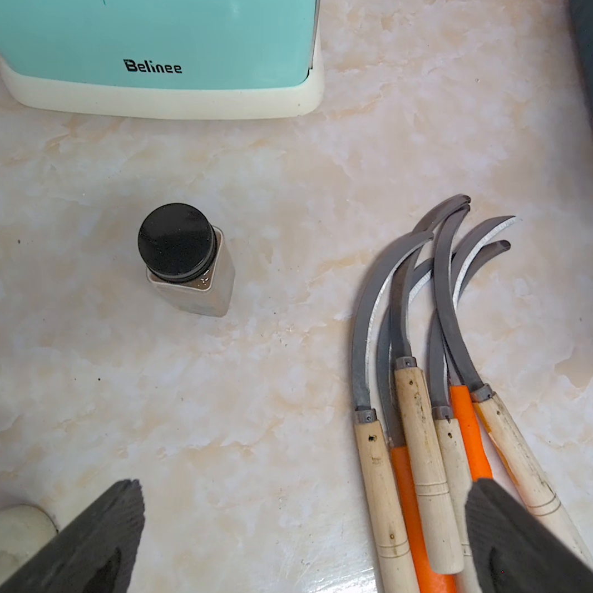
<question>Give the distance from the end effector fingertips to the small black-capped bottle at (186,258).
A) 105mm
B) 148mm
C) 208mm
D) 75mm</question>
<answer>B</answer>
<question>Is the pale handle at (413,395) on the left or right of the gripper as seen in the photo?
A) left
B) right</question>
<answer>B</answer>
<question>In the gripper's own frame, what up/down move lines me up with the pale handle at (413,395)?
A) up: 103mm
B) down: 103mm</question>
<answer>B</answer>
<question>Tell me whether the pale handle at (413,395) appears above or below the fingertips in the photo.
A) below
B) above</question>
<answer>B</answer>
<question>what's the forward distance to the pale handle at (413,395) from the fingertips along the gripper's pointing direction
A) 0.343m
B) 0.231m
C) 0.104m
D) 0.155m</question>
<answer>D</answer>
